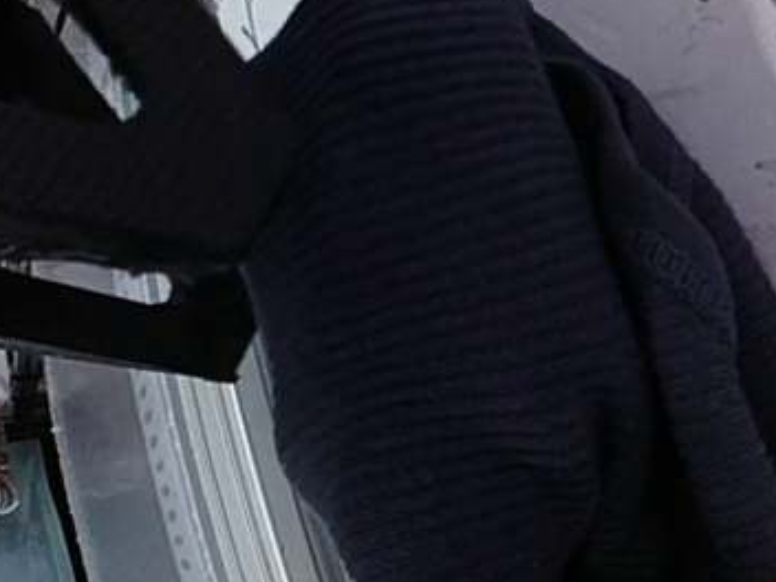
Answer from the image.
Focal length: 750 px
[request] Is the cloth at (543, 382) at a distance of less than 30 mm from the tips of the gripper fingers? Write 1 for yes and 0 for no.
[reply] 0
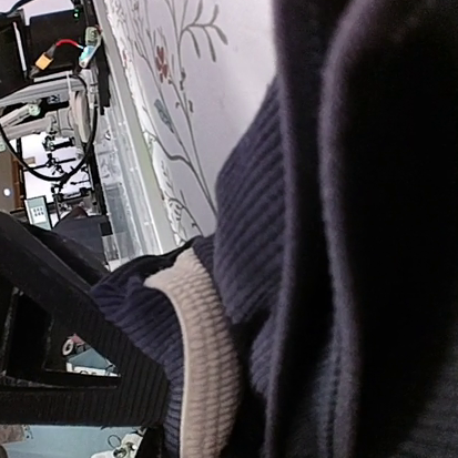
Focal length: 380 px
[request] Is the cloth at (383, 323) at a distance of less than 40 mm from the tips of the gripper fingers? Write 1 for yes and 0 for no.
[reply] 0
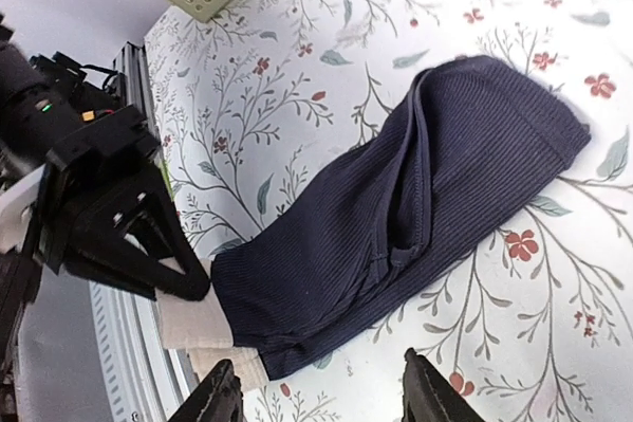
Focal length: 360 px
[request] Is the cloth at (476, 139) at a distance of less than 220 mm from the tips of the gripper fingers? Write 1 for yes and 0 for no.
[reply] 1
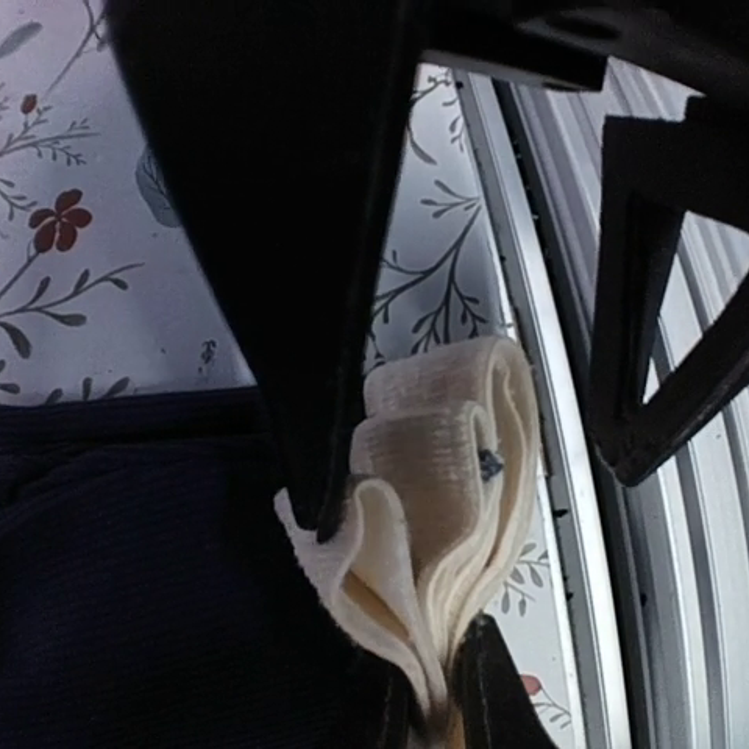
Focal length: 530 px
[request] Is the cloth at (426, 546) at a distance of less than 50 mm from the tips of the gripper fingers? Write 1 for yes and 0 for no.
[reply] 1
